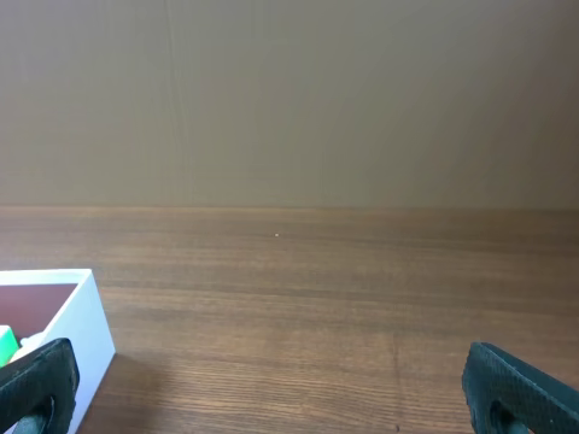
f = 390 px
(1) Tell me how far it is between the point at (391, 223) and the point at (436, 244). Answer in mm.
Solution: 77 millimetres
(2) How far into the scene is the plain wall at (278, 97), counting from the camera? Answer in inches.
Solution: 22.1 inches
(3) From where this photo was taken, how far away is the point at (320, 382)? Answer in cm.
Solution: 32.2 centimetres
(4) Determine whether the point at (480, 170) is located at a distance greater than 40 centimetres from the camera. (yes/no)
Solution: yes
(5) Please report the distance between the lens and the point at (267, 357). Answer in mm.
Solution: 347 millimetres
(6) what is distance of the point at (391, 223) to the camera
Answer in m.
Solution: 0.581 metres
